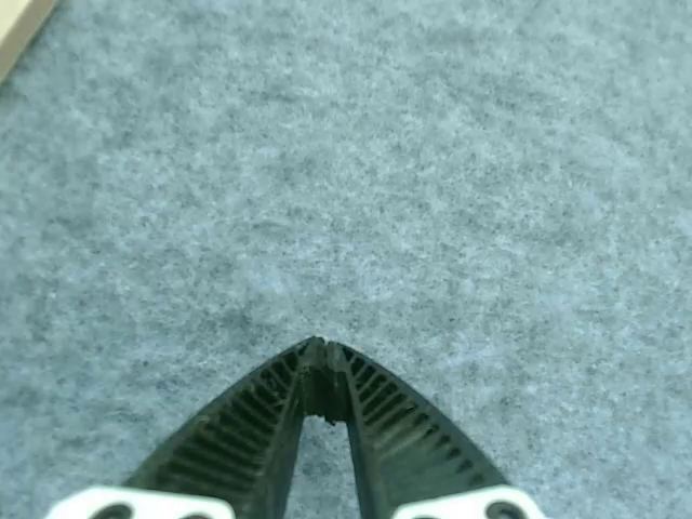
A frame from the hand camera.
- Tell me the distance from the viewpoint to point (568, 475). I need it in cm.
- 14.1 cm or so.
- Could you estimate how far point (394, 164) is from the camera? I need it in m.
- Close to 0.148 m.
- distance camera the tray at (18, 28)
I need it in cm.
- Approximately 12.6 cm.
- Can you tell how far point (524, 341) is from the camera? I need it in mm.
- Around 146 mm.
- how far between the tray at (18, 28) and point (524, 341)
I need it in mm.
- They're about 163 mm apart.
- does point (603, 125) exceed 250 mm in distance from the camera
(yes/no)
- no
